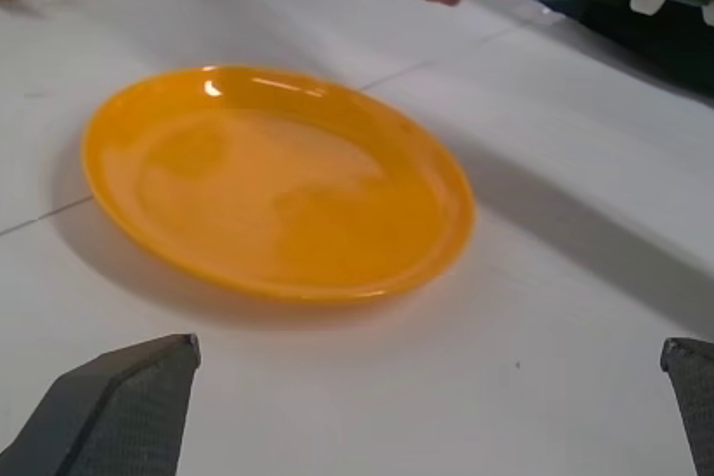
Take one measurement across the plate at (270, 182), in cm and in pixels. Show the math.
True size ≈ 18.5 cm
Endpoints: (85, 136), (468, 232)
Size in the image = √((468 − 85)² + (232 − 136)²) = 395 px
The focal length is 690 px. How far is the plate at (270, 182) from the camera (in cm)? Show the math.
Depth = focal length × true size / size in the image = 690 × 18.5 / 395 = 32.3 cm
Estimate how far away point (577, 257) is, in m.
0.381
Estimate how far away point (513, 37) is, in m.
0.609
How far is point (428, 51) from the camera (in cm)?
53.3
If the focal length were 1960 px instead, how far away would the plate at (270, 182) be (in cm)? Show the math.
Depth = focal length × true size / size in the image = 1960 × 18.5 / 395 = 91.8 cm
